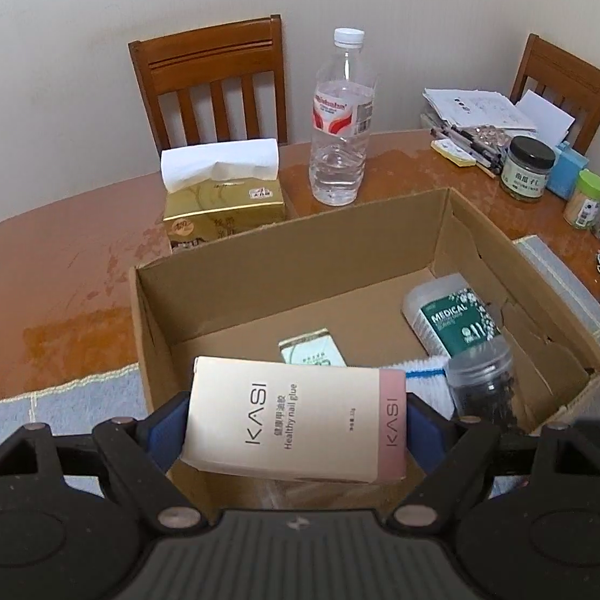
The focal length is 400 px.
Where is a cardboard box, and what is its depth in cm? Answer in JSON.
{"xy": [201, 212], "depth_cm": 41.1}
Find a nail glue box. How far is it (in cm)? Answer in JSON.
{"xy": [258, 419], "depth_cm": 13.0}
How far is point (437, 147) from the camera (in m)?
0.59
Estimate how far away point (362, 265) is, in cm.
37.7
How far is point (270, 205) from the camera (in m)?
0.42
